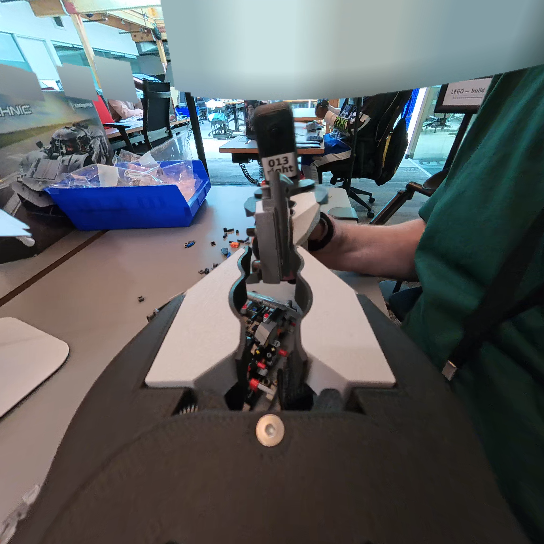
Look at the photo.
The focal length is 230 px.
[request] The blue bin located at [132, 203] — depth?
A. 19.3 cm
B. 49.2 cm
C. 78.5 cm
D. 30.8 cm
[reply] B
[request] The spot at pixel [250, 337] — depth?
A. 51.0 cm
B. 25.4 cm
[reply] B
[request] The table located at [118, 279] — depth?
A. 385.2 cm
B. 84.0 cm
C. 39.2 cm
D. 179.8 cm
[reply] C
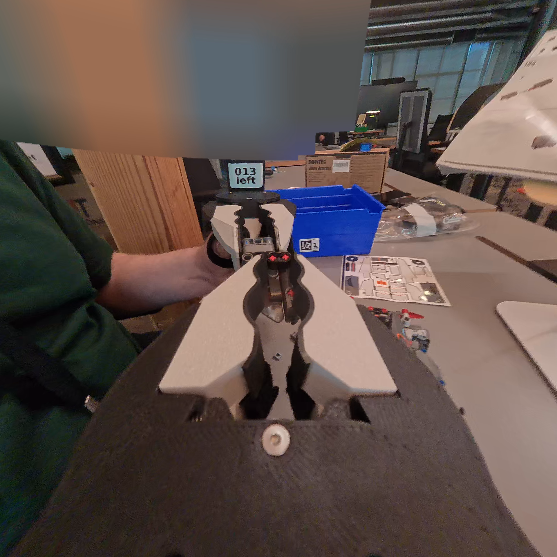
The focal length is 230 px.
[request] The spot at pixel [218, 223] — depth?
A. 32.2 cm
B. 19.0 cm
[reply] B
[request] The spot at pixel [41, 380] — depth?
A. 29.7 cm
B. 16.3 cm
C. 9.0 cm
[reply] B
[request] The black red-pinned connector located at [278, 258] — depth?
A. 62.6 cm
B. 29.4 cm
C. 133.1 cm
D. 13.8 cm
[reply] D
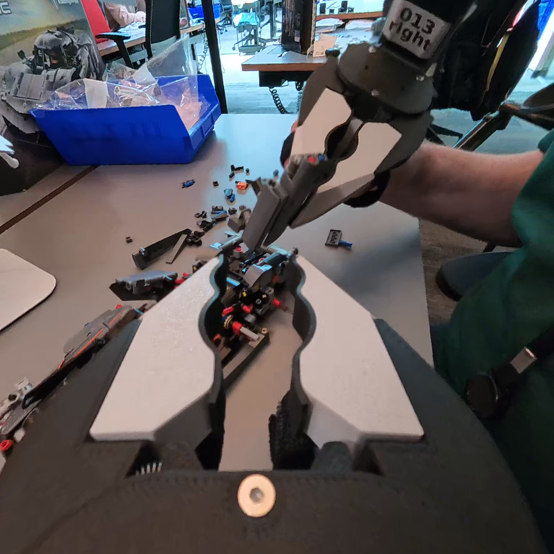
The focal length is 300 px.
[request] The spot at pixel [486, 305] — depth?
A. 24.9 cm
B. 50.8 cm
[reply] A
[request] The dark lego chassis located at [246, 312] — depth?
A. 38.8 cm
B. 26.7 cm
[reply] B
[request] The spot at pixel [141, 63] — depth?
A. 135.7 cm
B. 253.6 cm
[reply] B
